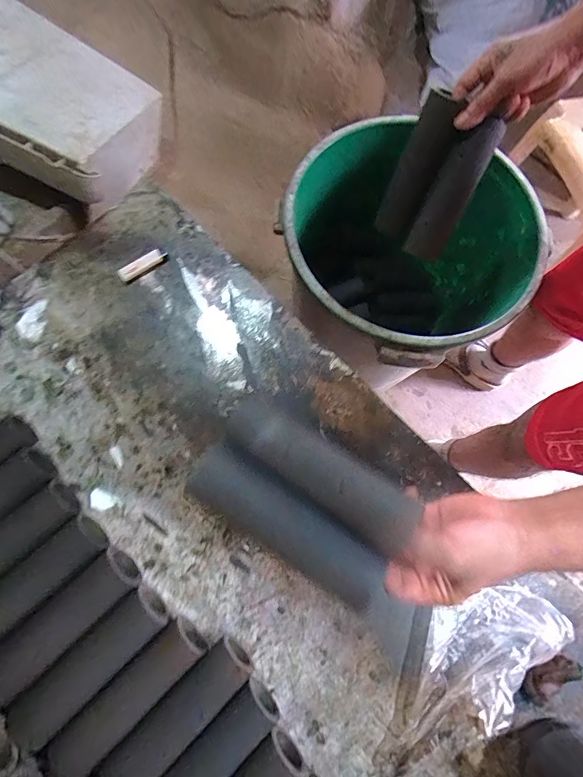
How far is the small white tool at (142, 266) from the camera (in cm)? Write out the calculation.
Opposite edges: (120, 279), (166, 252)
True size across the view: about 8.3 cm
Size in the image = sqrt((166 - 120)^2 + (279 - 252)^2) = 53 px
Focal length: about 380 px
Distance = focal length * true size / size in the image = 380 * 8.3 / 53 = 59.5 cm
